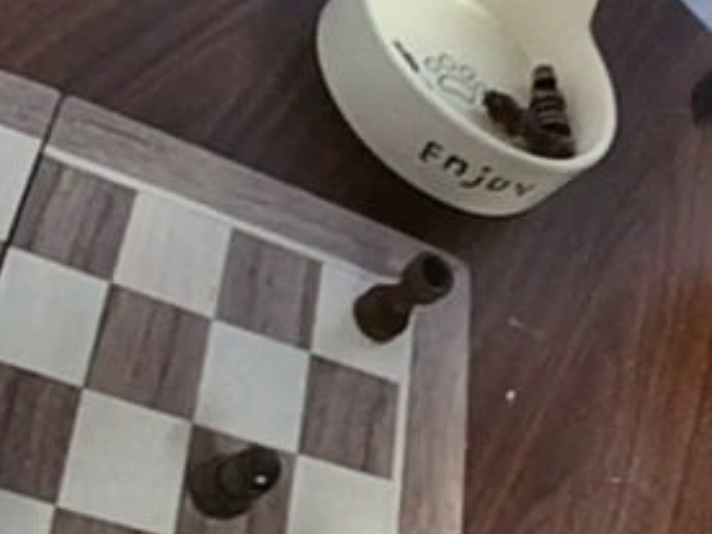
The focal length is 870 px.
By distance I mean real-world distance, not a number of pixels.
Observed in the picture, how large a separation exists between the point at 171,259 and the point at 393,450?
8.2cm

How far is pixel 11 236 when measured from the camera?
211 mm

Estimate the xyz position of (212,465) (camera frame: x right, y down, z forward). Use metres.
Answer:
(-0.034, 0.047, 0.203)

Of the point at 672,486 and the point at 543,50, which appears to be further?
the point at 543,50

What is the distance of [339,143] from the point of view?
322 mm

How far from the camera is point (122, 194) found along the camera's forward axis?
234 mm

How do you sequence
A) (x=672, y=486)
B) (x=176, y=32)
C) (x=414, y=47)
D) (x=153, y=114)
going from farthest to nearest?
(x=414, y=47) → (x=672, y=486) → (x=176, y=32) → (x=153, y=114)

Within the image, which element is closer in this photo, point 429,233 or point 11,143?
point 11,143

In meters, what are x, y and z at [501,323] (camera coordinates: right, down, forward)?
(0.054, 0.021, 0.321)

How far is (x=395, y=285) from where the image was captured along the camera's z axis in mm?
247

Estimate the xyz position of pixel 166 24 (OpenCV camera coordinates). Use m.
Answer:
(-0.069, -0.090, 0.306)

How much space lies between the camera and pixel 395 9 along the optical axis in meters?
0.36

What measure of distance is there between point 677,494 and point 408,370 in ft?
0.49

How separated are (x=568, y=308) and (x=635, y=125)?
0.15 metres

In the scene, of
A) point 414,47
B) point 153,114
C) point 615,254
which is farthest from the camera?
point 615,254

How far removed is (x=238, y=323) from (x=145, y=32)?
12.7 cm

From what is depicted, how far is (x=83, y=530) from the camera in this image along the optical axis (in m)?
0.19

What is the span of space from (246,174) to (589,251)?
17.5 cm

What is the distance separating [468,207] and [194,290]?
0.14 meters

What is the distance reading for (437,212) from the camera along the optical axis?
33.0 centimetres

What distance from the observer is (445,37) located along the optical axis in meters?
0.37

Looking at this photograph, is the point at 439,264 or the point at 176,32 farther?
the point at 176,32

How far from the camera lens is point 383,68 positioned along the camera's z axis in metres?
0.30
